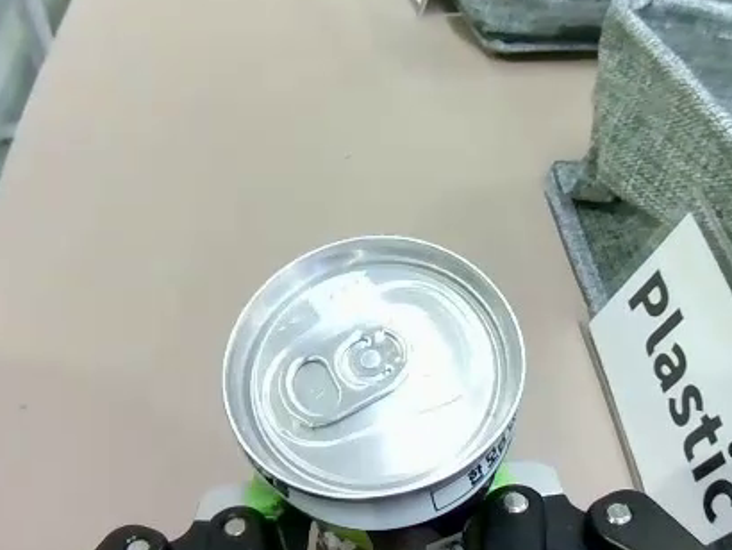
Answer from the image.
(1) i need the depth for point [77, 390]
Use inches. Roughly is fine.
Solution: ~10 in
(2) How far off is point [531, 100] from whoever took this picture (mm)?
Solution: ~368 mm
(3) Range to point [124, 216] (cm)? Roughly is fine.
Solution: ~32 cm
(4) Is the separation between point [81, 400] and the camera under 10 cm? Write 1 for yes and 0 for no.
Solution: 0
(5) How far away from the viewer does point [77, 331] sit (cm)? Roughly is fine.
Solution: ~28 cm
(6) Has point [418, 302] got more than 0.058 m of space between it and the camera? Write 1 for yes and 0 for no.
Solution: 1
